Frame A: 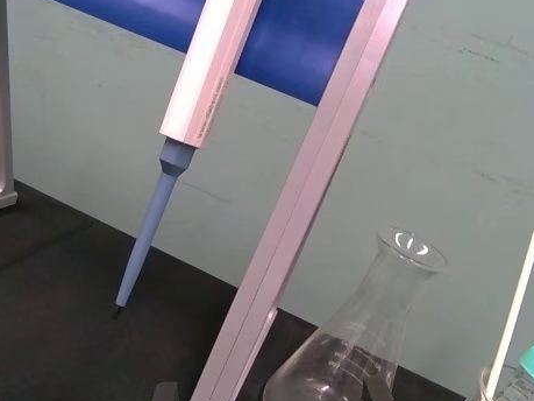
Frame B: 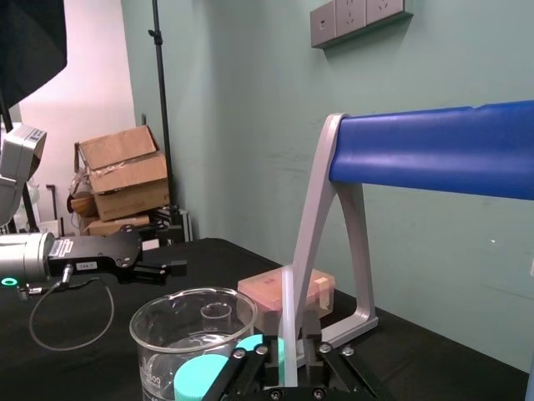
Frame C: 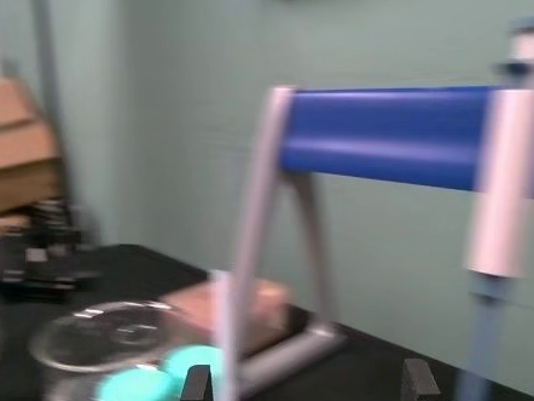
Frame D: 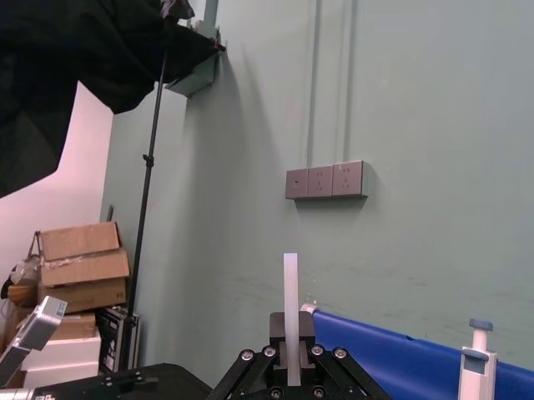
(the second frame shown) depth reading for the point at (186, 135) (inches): 66.7
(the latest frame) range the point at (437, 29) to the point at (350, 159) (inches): 14.0
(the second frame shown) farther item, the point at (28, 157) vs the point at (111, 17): point at (111, 17)
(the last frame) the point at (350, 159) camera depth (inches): 34.7
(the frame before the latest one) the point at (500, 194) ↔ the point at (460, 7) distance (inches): 20.4
